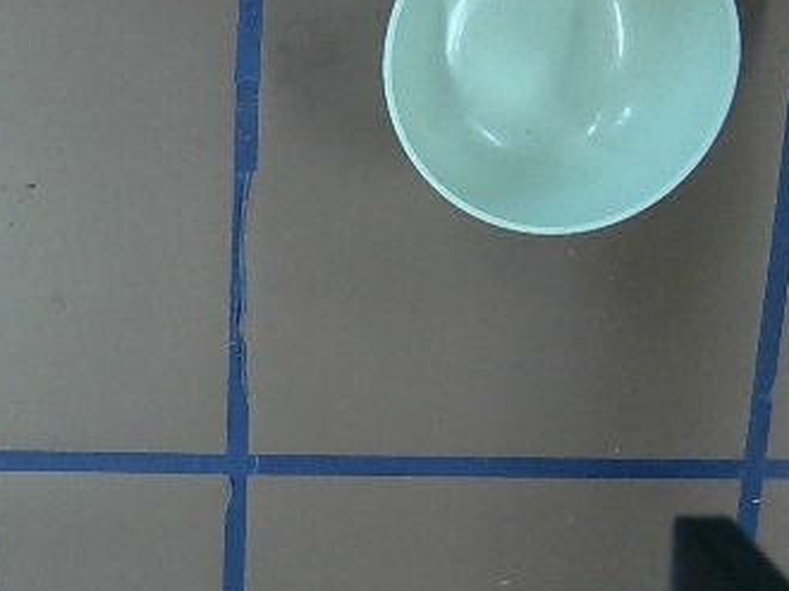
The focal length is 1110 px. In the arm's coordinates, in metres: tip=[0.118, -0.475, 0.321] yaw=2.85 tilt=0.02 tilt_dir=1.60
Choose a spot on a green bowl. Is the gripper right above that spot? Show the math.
Green bowl: pixel (560, 56)
Where the gripper would land: (268, 179)
Error right in the picture ≈ 0.125 m
Error up in the picture ≈ 0.051 m
Picture right, in the arm's axes = (cos(yaw), sin(yaw)) = (cos(2.85), sin(2.85)) = (-0.958, 0.287)
Picture up, in the arm's axes = (-sin(yaw), cos(yaw)) = (-0.287, -0.958)
Move = error right × picture right + error up × picture up = 0.125 × (-0.958, 0.287) + 0.051 × (-0.287, -0.958) = (-0.134, -0.013) m
Target = tip + move = (0.118, -0.475) + (-0.134, -0.013) = (-0.016, -0.488) m
Distance to move = √((-0.134)² + (-0.013)²) = 0.135 m
Lined up (within 0.02 m)? 0.135 ≥ 0.02, so no
